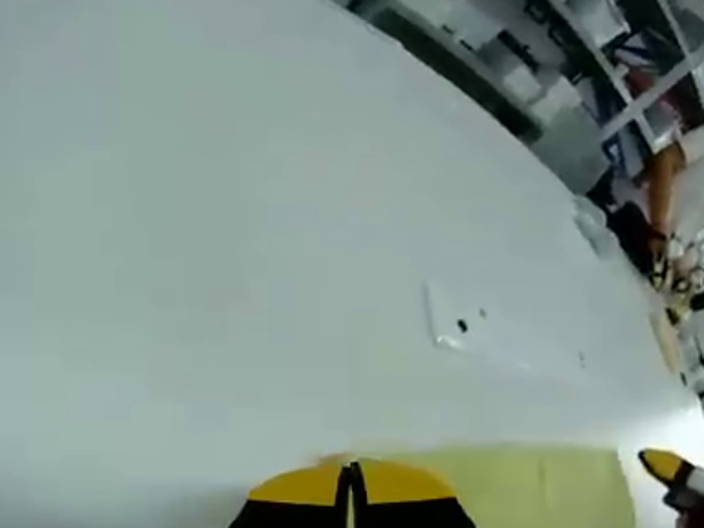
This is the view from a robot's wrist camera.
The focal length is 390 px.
larger camera distance the white table near (96, 250) or the person near (673, 176) = person
the pale yellow garment near (554, 506) depth (from camera) (millimetres) = 215
estimated depth of the spot at pixel (74, 149) (millimetres) = 158
depth reading for the spot at pixel (679, 176) (millimetres) = 1008
sensor-to-spot at pixel (479, 393) distance (millimetres) = 241
camera depth of the spot at pixel (444, 442) (millimetres) = 200
farther-by the spot at pixel (596, 523) vs the spot at pixel (204, 330) (millimetres) = 78
